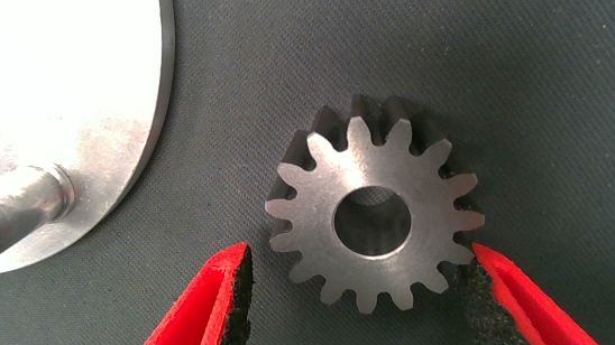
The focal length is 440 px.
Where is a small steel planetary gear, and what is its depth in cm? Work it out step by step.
Pixel: (375, 218)
Opposite edges: (291, 144), (436, 266)
Span in the image = √((436 - 291)² + (266 - 144)²) = 189 px
Physical span ≈ 3.7 cm
Distance = focal length · physical span / span in the image = 440 · 3.7 / 189 = 8.6 cm
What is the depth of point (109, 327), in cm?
12.7
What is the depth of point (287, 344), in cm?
12.4
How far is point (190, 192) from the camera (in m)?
0.111
